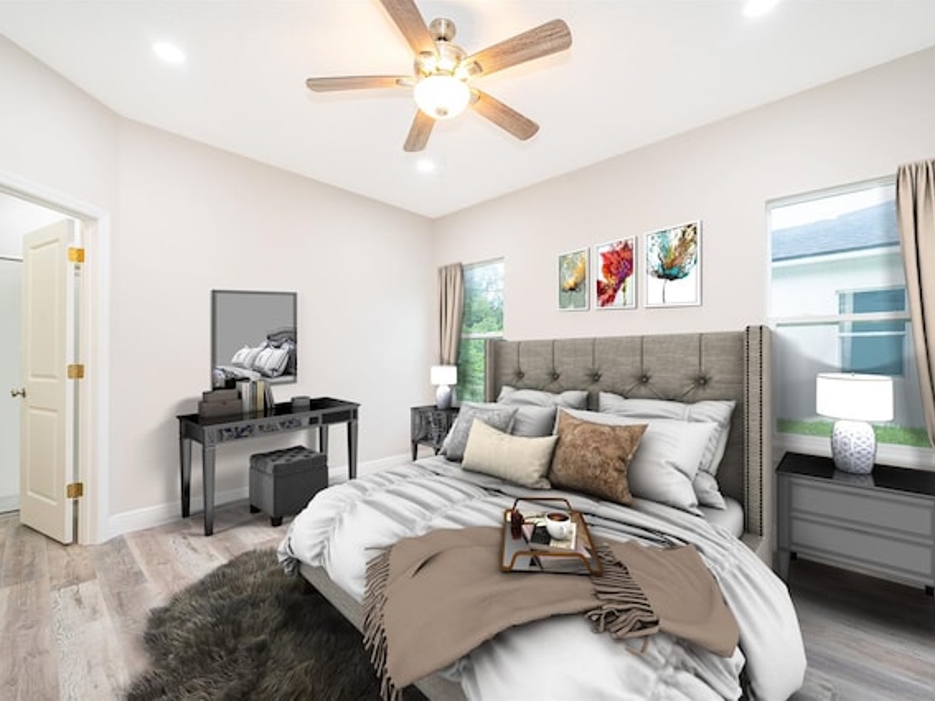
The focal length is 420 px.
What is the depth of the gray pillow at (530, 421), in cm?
254.5
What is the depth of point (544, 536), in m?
1.39
